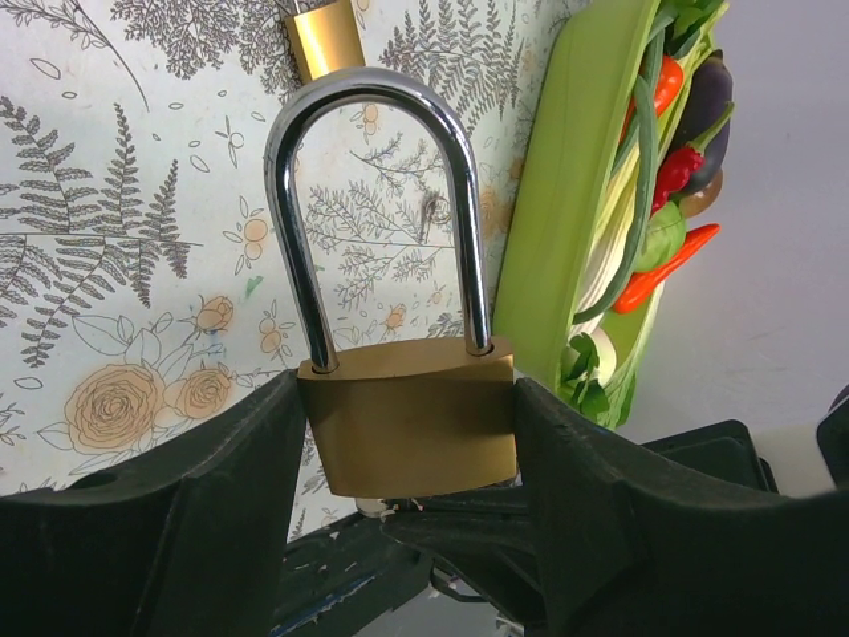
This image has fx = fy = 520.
Please tell me the depth of the brass padlock as seen from the camera. I need it in centimetres. No need to be exact.
Somewhere near 14 centimetres.

Is the brass padlock more than 7 centimetres in width?
nope

